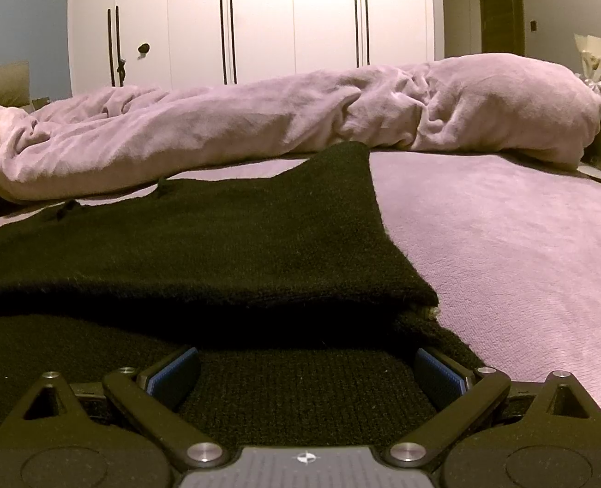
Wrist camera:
1. How far does the point at (269,31) lie from the point of view of this shot?
175.8 centimetres
2. what is distance of the point at (187,146) to the camera
47.5 centimetres
3. Is the camera closer to the point at (297,96) than to the point at (297,299)? (Y/N)
N
4. Depth to the point at (135,58), please.
183.7 centimetres
5. distance camera the point at (381,258)
16.0 centimetres
6. How far is the point at (316,118) from where the picture was taken?
49.3 centimetres
